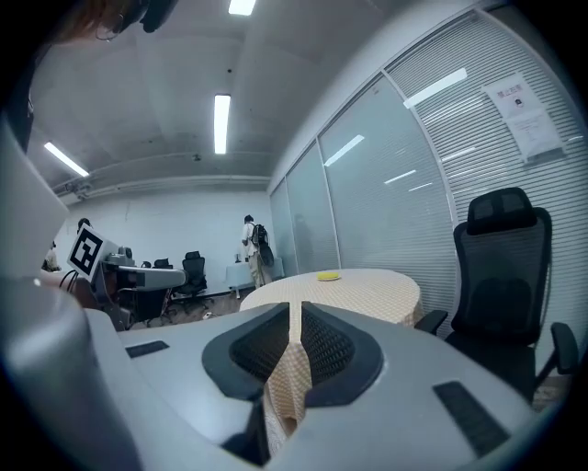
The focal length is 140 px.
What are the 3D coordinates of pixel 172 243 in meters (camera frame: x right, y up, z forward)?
(-2.944, -0.192, 2.683)

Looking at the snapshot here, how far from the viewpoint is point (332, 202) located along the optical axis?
153.5 cm

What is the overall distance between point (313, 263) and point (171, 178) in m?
3.52

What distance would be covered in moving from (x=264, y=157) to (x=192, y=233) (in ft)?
8.58

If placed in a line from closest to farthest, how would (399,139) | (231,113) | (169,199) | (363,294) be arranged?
(363,294), (399,139), (231,113), (169,199)

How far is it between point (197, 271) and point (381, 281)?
124.37 inches

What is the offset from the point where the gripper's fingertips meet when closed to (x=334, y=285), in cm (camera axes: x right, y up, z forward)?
(25.3, -25.9, 70.8)

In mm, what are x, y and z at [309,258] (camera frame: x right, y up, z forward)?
(212, -345, 2074)

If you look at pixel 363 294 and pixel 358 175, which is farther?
pixel 358 175

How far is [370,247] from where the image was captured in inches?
44.72

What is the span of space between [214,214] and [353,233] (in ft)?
10.48

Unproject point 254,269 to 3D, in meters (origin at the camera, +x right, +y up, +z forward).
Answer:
(-0.771, -0.651, 2.503)

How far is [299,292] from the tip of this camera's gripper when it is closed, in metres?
0.74

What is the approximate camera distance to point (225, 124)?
157.4 centimetres

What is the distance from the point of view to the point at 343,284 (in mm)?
804

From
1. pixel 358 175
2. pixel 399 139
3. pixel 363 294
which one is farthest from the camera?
pixel 358 175

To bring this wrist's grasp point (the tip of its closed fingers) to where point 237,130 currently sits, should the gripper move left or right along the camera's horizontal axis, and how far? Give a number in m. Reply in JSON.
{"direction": "left", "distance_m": 1.144}

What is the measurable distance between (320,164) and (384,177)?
0.91 meters

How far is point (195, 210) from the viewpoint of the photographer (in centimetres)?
296.7

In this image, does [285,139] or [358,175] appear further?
[285,139]

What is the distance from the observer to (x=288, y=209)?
8.400 ft

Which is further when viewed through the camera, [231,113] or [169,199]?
[169,199]

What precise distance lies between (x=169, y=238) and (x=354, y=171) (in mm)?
3935

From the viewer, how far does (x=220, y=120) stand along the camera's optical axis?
148.6 cm

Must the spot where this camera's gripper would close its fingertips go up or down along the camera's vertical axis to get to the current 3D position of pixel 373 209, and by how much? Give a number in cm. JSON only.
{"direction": "up", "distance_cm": 27.4}

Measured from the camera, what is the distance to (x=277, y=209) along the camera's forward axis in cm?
308.7

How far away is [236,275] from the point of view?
2.70m
